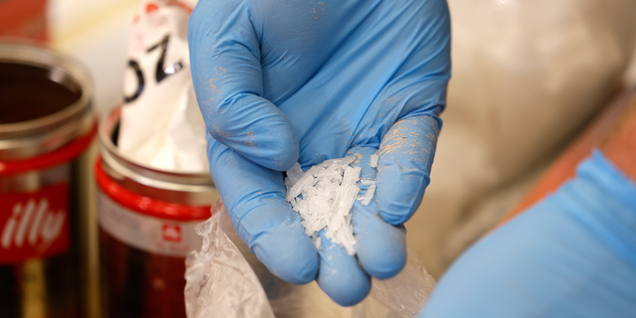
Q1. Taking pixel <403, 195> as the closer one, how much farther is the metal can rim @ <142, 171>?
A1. 117 millimeters

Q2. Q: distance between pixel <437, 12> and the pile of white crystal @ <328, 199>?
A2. 132 millimeters

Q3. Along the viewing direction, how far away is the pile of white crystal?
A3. 306 millimeters

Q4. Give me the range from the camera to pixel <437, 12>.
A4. 358 millimeters

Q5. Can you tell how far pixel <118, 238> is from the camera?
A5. 432 millimeters

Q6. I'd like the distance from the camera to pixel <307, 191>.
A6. 312 millimeters

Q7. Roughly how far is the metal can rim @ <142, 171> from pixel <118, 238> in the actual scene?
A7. 59 millimeters

